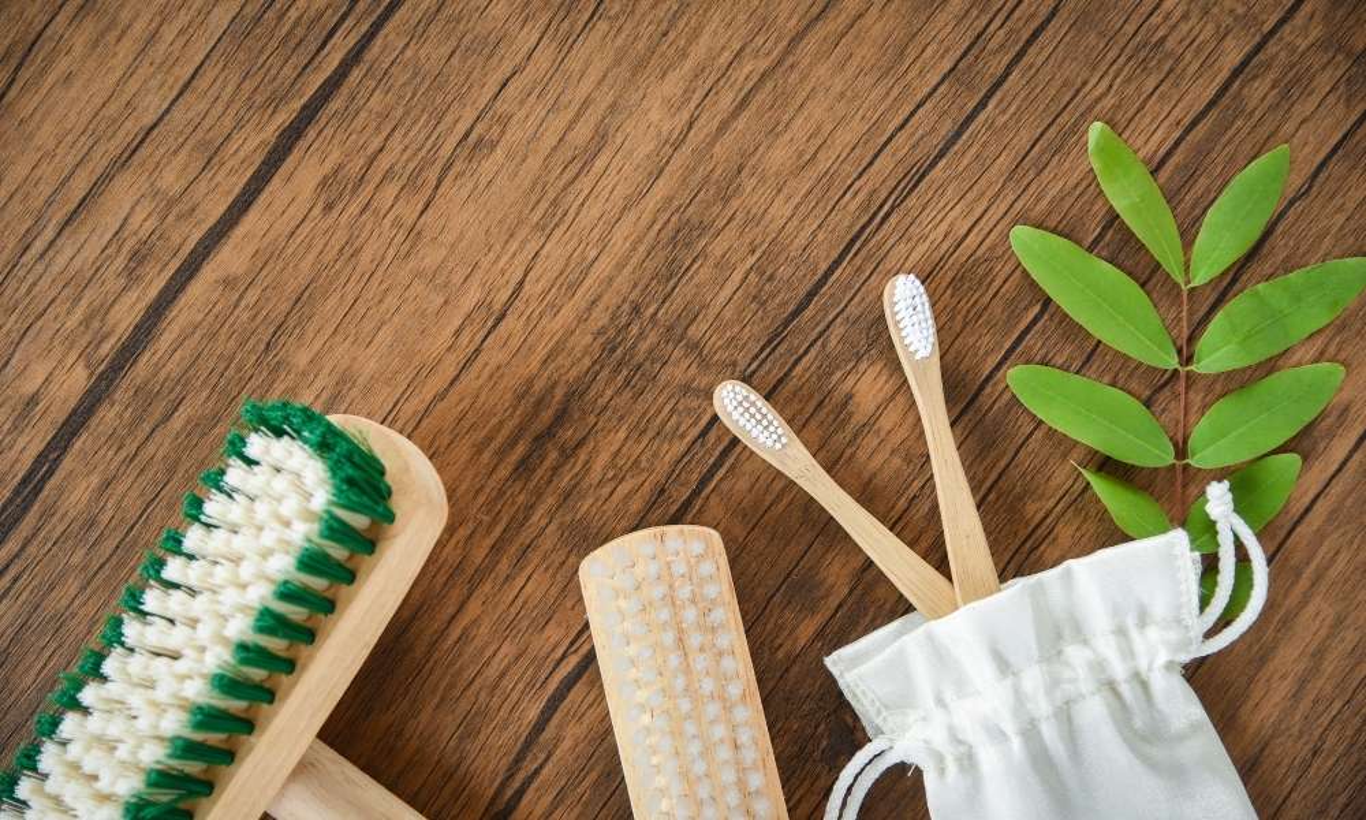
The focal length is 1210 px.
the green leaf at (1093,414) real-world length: 5.9 centimeters
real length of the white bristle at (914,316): 2.7 centimeters
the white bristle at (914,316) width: 1.2 centimeters
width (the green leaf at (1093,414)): 2.0 centimeters
